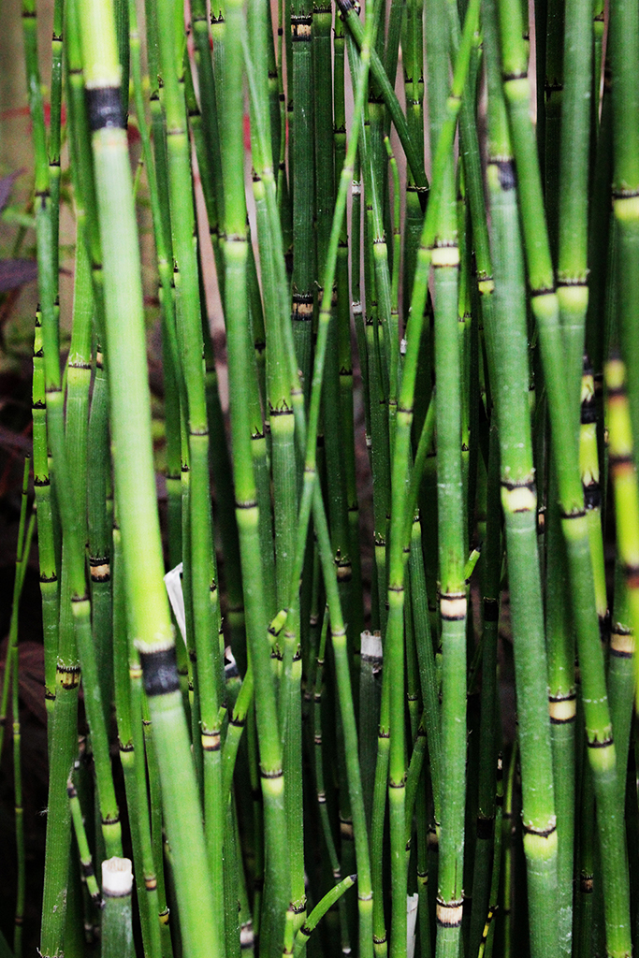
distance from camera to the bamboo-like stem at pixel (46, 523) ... 745 mm.
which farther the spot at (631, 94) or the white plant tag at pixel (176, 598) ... The white plant tag at pixel (176, 598).
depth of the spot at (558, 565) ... 628 mm.
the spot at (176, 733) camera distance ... 556 mm.
